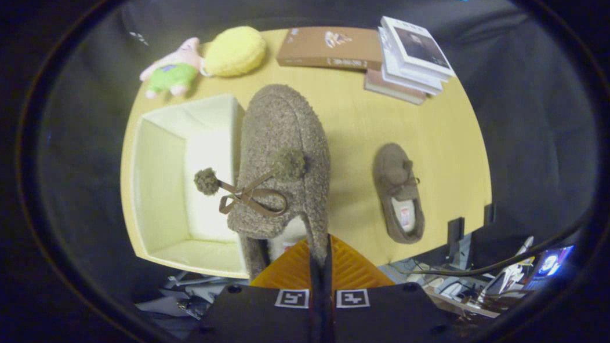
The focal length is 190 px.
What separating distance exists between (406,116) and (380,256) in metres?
0.397

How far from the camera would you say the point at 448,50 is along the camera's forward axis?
1.841 ft

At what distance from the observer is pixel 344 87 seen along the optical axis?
42.6 centimetres

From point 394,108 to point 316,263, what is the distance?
17.94 inches

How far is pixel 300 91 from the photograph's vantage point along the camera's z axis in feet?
1.389

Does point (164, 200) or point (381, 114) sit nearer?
point (164, 200)

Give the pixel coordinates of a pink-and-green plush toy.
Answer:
(173, 70)

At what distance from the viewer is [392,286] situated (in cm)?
6.3

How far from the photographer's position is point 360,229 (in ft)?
1.224

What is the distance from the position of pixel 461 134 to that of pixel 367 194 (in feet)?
1.210

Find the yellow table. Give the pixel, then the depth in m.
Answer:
(448, 142), 0.404 m

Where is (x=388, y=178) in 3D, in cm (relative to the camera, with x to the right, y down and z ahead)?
(15.2, 1.5, 32.5)

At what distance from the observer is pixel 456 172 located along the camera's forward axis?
1.281ft

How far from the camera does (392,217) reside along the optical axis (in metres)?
0.315

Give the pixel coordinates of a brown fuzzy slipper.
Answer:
[283,148]

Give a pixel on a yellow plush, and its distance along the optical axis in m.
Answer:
[235, 50], 0.343 m

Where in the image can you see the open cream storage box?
(161,182)

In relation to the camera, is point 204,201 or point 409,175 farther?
point 204,201

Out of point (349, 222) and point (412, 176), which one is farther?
point (349, 222)

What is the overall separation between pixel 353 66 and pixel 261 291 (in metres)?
0.505

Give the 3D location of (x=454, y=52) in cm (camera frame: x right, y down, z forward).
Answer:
(75.9, -72.4, 55.6)

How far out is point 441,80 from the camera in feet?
1.135

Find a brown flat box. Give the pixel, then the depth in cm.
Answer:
(330, 48), 37.8 cm
